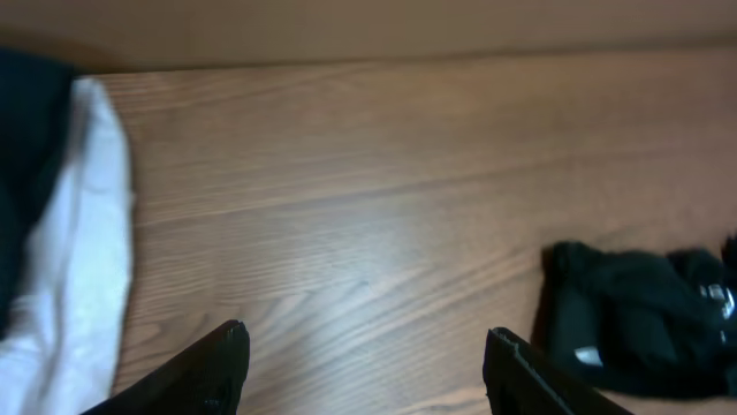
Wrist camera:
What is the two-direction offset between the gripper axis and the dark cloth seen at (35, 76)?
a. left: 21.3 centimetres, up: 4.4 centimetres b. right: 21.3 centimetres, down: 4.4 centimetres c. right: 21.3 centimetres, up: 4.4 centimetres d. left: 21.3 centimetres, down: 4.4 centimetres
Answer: a. left: 21.3 centimetres, up: 4.4 centimetres
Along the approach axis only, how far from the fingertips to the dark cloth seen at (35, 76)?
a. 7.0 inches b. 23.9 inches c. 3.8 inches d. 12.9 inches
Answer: a. 7.0 inches
